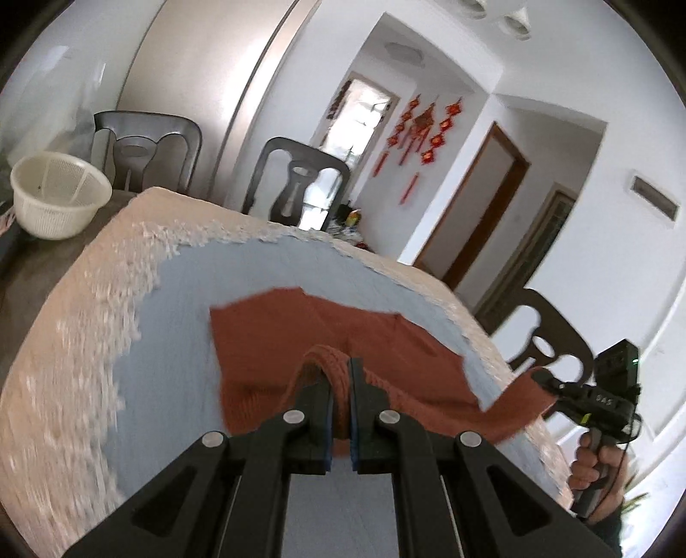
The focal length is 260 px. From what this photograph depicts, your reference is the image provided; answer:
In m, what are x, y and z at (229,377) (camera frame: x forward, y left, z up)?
(0.213, 0.098, -0.073)

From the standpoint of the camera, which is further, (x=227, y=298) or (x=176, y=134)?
(x=176, y=134)

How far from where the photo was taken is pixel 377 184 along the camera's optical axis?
318.1 centimetres

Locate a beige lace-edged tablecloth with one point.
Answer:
[77, 344]

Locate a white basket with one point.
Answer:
[56,202]

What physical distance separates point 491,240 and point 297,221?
8.649 ft

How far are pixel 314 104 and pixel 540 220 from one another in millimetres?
2523

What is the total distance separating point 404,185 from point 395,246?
0.714 meters

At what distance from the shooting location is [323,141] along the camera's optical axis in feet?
10.437

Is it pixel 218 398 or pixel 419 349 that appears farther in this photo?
pixel 419 349

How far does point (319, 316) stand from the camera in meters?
0.355

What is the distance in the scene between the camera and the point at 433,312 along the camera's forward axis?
0.565m

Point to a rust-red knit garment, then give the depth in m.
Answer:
(300,339), 0.303 m

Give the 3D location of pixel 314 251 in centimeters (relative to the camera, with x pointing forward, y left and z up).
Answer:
(53.3, 5.1, 9.0)

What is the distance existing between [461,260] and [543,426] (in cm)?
294.6

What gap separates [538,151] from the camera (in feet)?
6.905

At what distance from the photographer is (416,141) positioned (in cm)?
256.7

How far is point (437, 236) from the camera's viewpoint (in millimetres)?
2800

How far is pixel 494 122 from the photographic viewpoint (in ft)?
5.961

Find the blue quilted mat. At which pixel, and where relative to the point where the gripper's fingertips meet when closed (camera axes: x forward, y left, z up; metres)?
(180, 365), offset (0.082, 0.151, -0.032)

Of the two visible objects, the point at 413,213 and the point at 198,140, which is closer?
the point at 198,140
